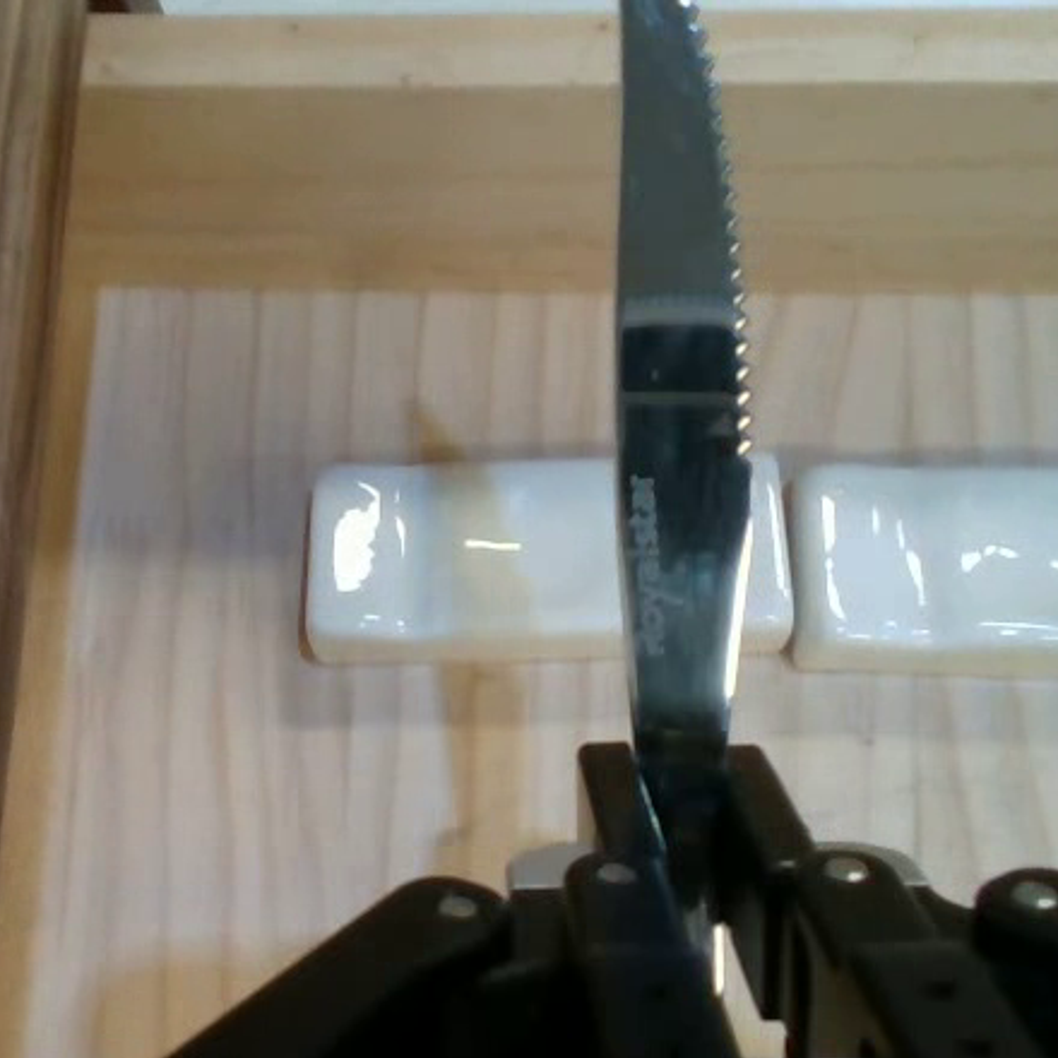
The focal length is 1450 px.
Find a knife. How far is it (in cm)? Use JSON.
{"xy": [684, 470], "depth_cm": 16.6}
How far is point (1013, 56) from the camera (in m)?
0.293
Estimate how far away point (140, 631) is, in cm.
35.6
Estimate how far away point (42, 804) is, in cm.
34.6
